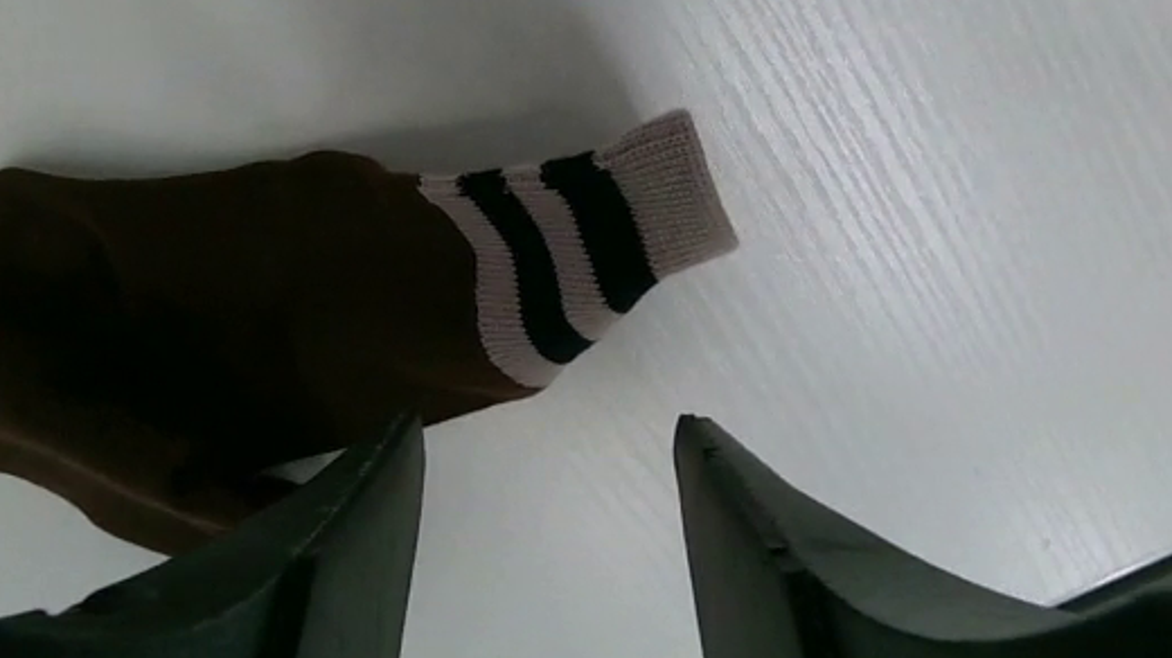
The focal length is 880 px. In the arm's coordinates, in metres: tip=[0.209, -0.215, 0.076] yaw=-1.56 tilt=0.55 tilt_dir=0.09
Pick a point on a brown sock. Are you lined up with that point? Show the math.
Brown sock: at (125, 345)
Where the gripper would land: (569, 343)
Offset right in the image ≈ -0.106 m
Offset up in the image ≈ -0.006 m
Image right, in the arm's axes = (cos(yaw), sin(yaw)) = (cos(-1.56), sin(-1.56)) = (0.011, -1.000)
Image up, in the arm's axes = (-sin(yaw), cos(yaw)) = (1.000, 0.011)
Move = offset right × image right + offset up × image up = -0.106 × (0.011, -1.000) + (-0.006) × (1.000, 0.011) = (-0.007, 0.106) m
Goal = tip + move = (0.209, -0.215) + (-0.007, 0.106) = (0.202, -0.109) m
Length of the move = √((-0.007)² + 0.106²) = 0.106 m
Lined up (within 0.02 m)? 0.106 ≥ 0.02, so no
